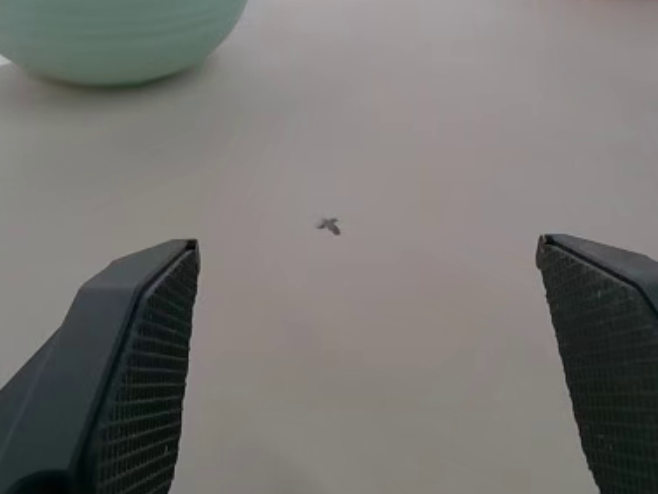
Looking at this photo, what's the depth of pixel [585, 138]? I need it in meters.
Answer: The depth is 0.280 meters.
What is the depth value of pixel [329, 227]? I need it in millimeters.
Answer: Roughly 220 millimeters from the viewpoint.
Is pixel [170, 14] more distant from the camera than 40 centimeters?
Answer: no
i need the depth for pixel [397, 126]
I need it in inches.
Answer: Roughly 11.0 inches from the viewpoint.
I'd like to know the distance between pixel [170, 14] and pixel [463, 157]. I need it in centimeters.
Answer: It comes to 12.3 centimeters.
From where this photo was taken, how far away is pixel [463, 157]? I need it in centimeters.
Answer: Maybe 26.1 centimeters.
